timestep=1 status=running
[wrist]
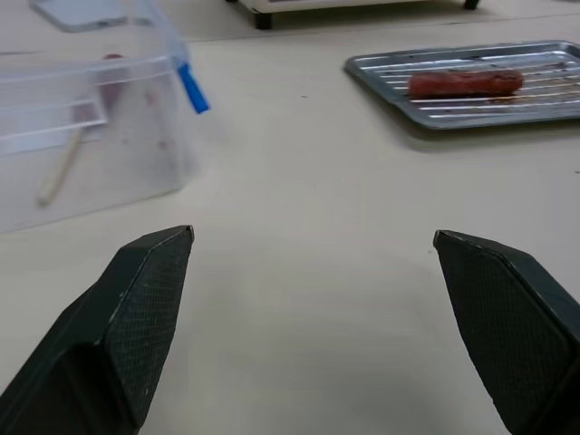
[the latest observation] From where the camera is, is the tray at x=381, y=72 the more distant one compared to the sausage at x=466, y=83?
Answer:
Yes
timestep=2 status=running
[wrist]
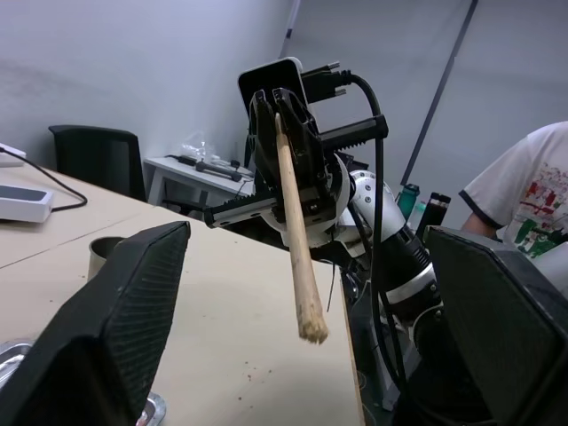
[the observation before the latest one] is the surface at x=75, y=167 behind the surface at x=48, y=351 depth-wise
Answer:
Yes
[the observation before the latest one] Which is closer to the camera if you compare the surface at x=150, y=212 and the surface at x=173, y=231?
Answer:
The surface at x=173, y=231
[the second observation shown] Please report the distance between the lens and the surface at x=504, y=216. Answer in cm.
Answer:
86.9cm
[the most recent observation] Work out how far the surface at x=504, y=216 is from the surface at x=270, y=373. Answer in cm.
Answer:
79.2cm
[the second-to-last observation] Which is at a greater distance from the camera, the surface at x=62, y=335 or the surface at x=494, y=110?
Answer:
The surface at x=494, y=110
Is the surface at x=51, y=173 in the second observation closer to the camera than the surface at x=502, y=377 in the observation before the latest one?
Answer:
No
